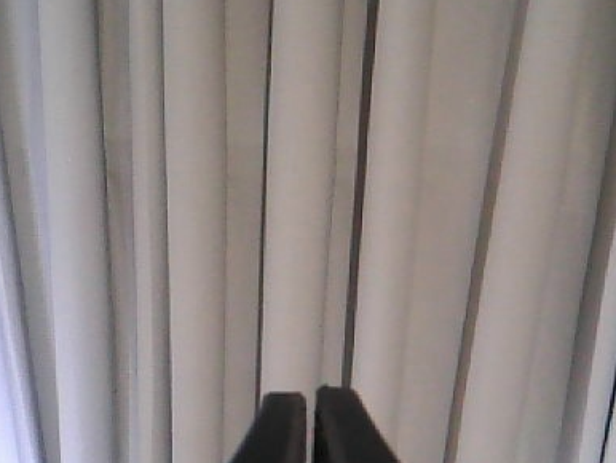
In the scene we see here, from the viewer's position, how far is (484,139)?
74.5 centimetres

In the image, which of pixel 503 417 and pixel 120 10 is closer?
pixel 120 10

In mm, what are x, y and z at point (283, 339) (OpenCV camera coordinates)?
(-25, 111, 810)

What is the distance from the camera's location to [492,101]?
73.8 cm

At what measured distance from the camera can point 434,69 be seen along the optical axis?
0.71m

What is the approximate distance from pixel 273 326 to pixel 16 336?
267 millimetres

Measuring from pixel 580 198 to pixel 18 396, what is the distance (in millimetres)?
624

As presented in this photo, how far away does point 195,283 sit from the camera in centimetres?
77.4

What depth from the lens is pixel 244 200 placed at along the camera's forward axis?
785mm

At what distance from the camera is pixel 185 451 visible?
0.84 metres

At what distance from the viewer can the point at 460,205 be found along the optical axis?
749 millimetres

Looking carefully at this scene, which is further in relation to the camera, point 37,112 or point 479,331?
point 479,331

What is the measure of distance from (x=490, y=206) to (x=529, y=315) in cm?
14.0

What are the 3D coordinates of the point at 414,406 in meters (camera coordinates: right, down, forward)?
(0.109, 0.179, 0.808)

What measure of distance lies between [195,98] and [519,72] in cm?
31.4

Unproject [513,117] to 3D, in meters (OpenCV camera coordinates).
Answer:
(0.208, -0.115, 0.806)

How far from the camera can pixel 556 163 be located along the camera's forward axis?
826mm

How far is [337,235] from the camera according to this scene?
2.550 ft

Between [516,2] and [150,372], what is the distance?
1.674ft

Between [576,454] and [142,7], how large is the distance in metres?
0.71
